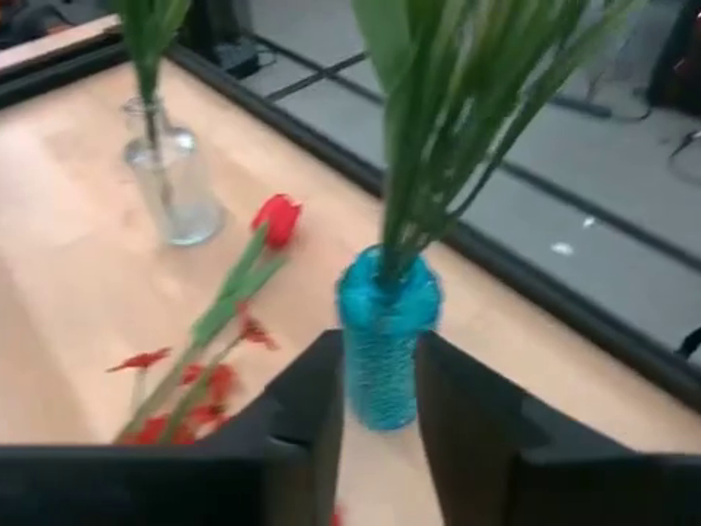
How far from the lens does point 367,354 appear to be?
0.786 feet

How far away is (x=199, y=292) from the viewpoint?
15.31 inches

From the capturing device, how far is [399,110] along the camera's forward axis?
0.514 feet

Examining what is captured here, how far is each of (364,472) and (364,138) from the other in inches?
69.33

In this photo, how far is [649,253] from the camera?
1502 mm

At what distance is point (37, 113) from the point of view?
589 mm

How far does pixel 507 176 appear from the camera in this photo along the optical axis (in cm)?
178.0

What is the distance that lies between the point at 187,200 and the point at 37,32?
156.0 centimetres

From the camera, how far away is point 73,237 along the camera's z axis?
438 millimetres

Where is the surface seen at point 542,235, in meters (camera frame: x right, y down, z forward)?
(0.632, -0.089, 1.571)

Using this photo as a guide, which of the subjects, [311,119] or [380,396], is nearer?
[380,396]

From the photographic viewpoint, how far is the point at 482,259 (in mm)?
387

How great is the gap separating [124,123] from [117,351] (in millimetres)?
333

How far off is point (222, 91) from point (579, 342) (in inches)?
19.44

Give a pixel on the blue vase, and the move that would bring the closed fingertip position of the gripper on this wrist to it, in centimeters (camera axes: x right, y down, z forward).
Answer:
(389, 316), offset (1.1, 0.6, 11.3)

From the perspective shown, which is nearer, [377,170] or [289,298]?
[289,298]

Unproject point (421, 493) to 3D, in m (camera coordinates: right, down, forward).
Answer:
(0.043, 0.139, 0.283)

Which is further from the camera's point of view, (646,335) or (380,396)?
(646,335)
